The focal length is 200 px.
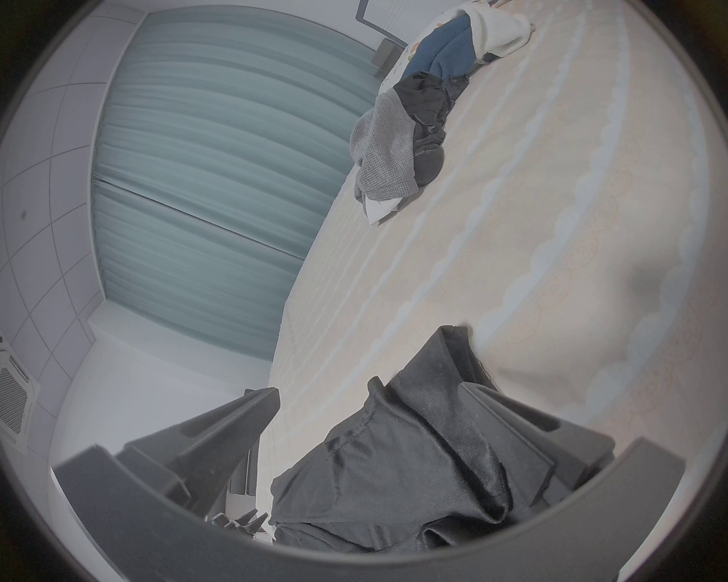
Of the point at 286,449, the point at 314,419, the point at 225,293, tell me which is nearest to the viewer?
the point at 314,419

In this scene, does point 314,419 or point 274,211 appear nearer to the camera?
point 314,419

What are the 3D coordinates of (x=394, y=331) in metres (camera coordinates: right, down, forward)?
(0.033, 0.044, 0.211)

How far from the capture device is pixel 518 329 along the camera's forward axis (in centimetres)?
10.1

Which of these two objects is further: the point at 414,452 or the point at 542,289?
the point at 414,452

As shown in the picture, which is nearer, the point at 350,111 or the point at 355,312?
the point at 355,312

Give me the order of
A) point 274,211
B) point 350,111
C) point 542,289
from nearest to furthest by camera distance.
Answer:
point 542,289 < point 350,111 < point 274,211

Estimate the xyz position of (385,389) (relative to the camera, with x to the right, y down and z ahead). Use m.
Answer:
(0.019, 0.089, 0.167)

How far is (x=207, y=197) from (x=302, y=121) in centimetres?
89.5

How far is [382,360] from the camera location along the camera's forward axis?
210 millimetres

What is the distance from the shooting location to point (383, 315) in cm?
24.0

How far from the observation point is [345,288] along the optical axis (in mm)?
393

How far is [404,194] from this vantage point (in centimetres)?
25.2

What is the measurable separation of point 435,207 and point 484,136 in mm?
107

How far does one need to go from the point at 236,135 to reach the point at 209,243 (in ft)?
2.949

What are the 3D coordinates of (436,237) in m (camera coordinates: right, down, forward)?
(0.078, -0.057, 0.200)

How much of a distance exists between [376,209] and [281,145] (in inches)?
51.04

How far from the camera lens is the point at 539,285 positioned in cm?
9.6

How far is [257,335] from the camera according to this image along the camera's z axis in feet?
6.914

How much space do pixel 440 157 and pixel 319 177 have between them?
4.228ft

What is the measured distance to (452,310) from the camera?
15.3cm

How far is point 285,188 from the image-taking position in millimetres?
1276

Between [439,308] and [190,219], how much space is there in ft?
6.249
